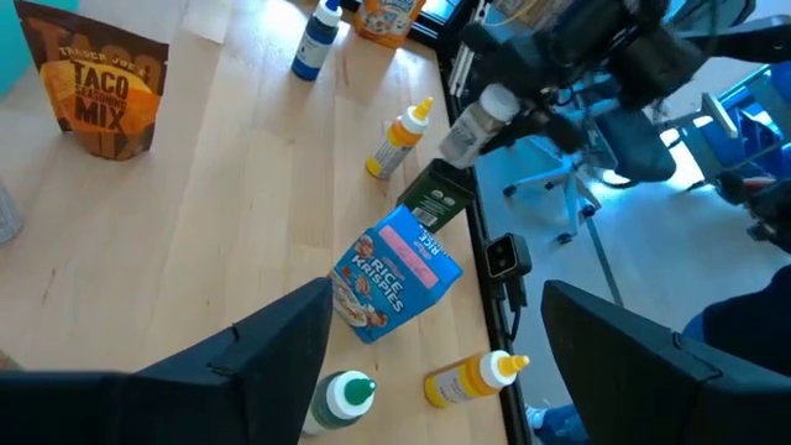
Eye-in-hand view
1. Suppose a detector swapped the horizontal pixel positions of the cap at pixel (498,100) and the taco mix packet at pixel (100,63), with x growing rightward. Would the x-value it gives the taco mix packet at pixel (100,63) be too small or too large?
Too large.
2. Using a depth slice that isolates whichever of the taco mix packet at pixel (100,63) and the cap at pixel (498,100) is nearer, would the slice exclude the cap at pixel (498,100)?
Yes.
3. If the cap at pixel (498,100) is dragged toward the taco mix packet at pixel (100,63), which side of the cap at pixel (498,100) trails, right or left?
Right.
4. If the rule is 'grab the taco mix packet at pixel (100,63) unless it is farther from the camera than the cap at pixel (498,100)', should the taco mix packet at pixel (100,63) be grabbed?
Yes.
